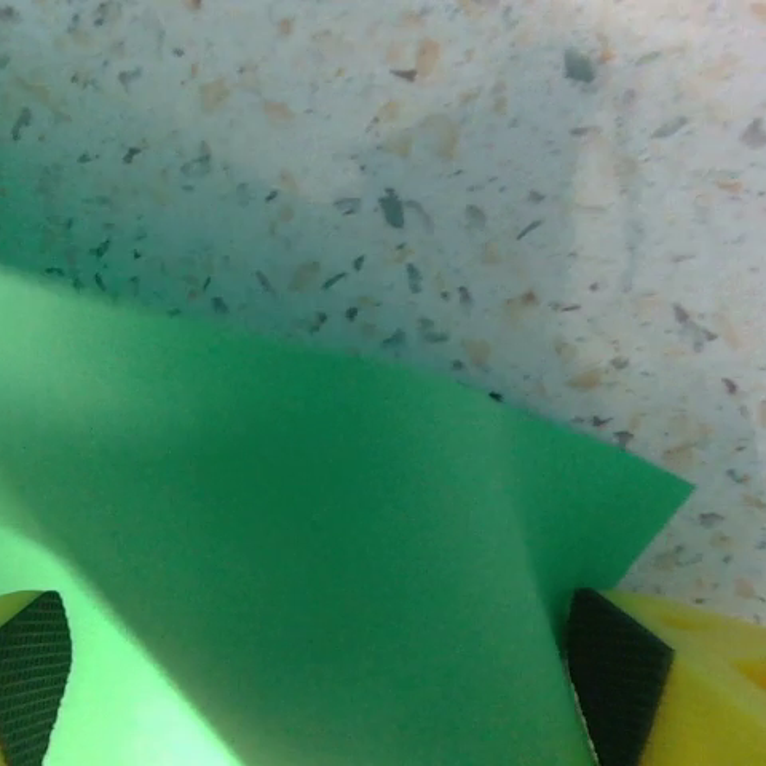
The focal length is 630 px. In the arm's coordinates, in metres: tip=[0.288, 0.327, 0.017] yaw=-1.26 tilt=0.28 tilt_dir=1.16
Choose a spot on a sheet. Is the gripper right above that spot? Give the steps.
Sheet: at (323, 576)
Where the gripper would land: (323, 605)
Error right in the picture ≈ 0.000 m
Error up in the picture ≈ 0.005 m
Picture right, in the arm's axes = (cos(yaw), sin(yaw)) = (cos(-1.26), sin(-1.26)) = (0.306, -0.952)
Picture up, in the arm's axes = (-sin(yaw), cos(yaw)) = (0.952, 0.306)
Move = error right × picture right + error up × picture up = 0.000 × (0.306, -0.952) + 0.005 × (0.952, 0.306) = (0.005, 0.002) m
New position = tip + move = (0.288, 0.327) + (0.005, 0.002) = (0.293, 0.329) m
Distance to move = √(0.005² + 0.002²) = 0.005 m
Lined up (within 0.02 m)? 0.005 < 0.02, so yes
